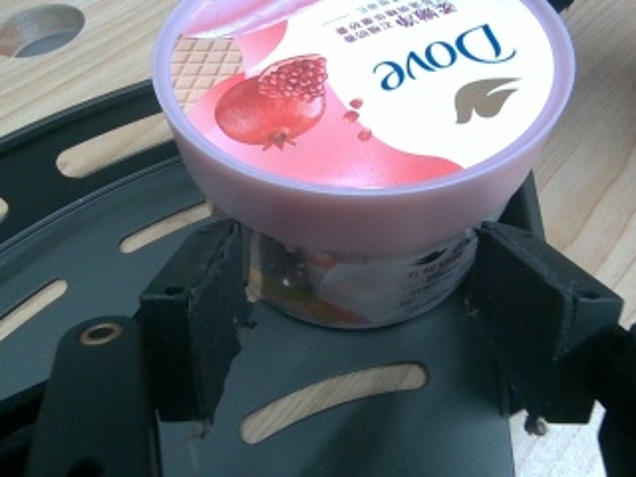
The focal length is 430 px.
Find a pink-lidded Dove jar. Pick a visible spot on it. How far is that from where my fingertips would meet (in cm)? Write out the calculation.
Where the fingertips would meet: at (356, 267), depth: about 11.4 cm
Pink-lidded Dove jar: at (362, 112), depth: about 8.9 cm
Forward = object depth - fingertip depth = 8.9 - 11.4 = -2.5 cm
Right of the fingertips: about -0.1 cm
Down from the fingertips: about -3.3 cm
Total distance = sqrt(forward^2 + right^2 + down^2) = sqrt((-2.5)^2 + (-0.1)^2 + (-3.3)^2) = 4.1 cm
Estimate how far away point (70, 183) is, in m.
0.157
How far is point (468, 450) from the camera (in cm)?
11.8
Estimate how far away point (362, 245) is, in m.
0.090
